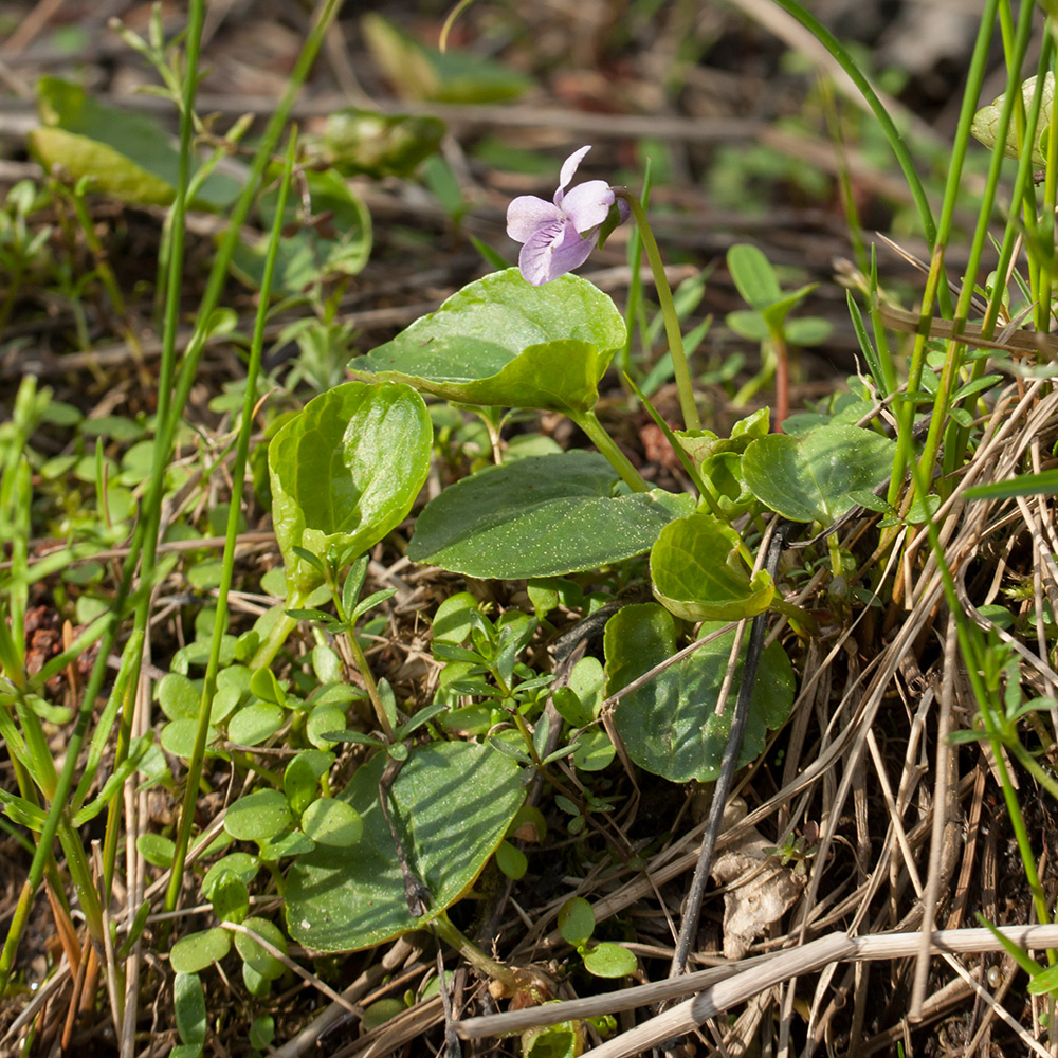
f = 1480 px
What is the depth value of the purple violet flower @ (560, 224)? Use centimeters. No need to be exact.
~17 cm
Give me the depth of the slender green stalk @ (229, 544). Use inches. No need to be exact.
~6 in
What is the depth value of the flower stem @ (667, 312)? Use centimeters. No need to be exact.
~17 cm
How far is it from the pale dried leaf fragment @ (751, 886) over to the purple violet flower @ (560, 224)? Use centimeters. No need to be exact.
~8 cm
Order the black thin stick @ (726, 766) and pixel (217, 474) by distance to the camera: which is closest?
the black thin stick @ (726, 766)
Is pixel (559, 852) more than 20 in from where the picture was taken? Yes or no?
no
